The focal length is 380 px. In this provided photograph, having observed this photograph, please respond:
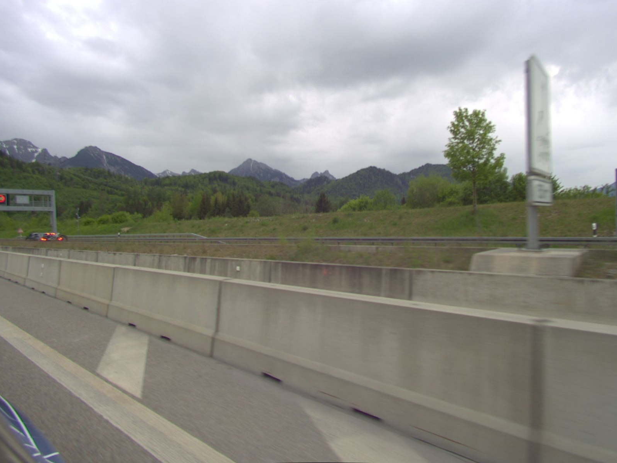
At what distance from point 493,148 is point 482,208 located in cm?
469

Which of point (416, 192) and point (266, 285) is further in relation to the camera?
point (416, 192)

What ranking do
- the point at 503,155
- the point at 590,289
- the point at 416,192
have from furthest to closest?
the point at 416,192, the point at 503,155, the point at 590,289

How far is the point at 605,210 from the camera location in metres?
20.5

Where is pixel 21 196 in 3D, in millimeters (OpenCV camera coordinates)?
(-50765, -6074, 70423)

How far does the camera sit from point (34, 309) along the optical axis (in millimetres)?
8198

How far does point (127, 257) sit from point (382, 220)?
828 inches

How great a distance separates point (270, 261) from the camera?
8690 millimetres

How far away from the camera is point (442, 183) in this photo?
3497 cm

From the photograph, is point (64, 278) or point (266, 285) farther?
point (64, 278)

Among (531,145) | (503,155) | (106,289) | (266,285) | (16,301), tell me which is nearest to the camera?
(531,145)

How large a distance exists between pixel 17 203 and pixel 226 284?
78.1 m

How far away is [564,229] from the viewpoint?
20.2 m

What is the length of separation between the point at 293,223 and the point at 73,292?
29752 millimetres

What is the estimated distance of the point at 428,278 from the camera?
239 inches

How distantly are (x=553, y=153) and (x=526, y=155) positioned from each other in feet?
2.39

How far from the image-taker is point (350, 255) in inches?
331

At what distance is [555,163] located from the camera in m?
6.09

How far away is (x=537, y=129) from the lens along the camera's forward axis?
5.22 metres

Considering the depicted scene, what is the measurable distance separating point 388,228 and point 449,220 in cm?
459

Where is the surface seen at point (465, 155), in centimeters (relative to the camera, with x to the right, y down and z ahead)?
(991, -462, 2375)

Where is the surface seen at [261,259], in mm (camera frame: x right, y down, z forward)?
(-1143, 665, 9504)
